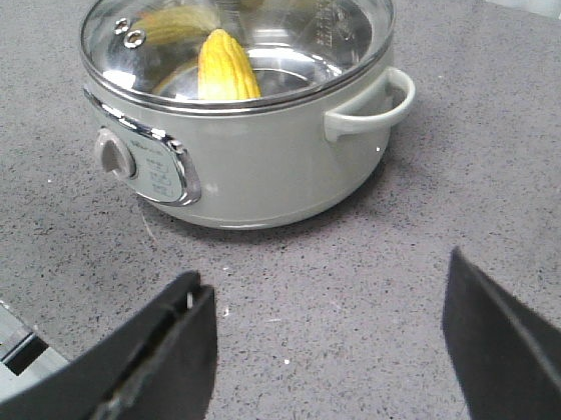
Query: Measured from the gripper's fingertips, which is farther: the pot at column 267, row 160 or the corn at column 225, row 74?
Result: the corn
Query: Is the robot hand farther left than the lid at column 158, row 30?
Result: no
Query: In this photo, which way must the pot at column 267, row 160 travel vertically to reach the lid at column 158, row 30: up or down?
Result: up
